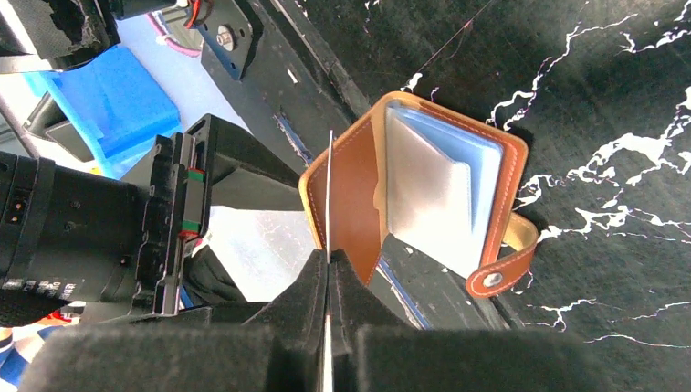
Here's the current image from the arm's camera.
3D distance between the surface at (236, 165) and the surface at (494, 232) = 5.2 in
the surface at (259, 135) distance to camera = 14.2 in
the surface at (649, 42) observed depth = 5.0 in
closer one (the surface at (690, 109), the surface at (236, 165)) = The surface at (690, 109)
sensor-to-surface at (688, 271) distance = 6.1 in
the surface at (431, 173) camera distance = 8.0 in
